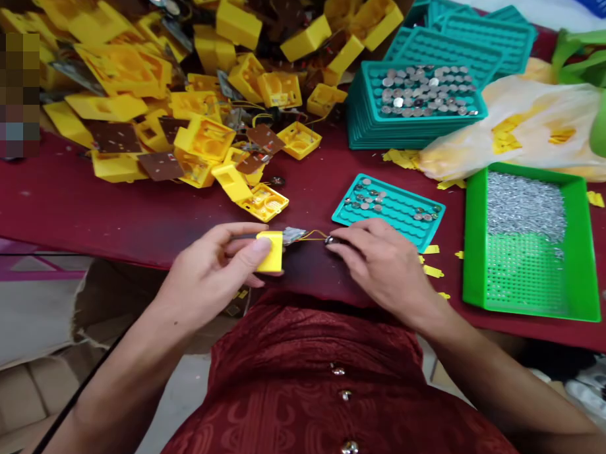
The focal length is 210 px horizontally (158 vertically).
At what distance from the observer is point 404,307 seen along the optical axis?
0.173m

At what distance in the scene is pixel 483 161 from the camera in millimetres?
248

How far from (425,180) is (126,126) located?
357 mm

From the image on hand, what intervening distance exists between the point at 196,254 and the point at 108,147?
0.173 meters

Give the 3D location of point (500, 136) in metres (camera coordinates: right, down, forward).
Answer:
(0.298, -0.181, 0.315)

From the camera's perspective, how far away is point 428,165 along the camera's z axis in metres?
0.287

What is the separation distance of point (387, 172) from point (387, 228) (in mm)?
143

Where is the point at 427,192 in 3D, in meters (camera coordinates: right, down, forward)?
(0.172, -0.063, 0.291)

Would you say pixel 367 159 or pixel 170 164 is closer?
pixel 170 164

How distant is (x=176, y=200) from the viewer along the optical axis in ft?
0.850

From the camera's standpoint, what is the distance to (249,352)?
267mm

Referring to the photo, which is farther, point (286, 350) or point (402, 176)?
point (402, 176)

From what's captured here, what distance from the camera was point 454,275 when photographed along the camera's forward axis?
26.6 centimetres

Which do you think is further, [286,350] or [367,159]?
[367,159]

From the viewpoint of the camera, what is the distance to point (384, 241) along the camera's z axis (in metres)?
0.181

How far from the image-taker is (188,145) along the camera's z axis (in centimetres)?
19.9

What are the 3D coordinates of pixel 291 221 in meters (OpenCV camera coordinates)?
(-0.015, -0.008, 0.263)

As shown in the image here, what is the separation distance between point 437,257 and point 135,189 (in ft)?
1.287

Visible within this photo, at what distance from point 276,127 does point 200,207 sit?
16.4 cm

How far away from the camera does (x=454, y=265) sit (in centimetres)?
27.1

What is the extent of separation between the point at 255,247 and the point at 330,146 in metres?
0.218
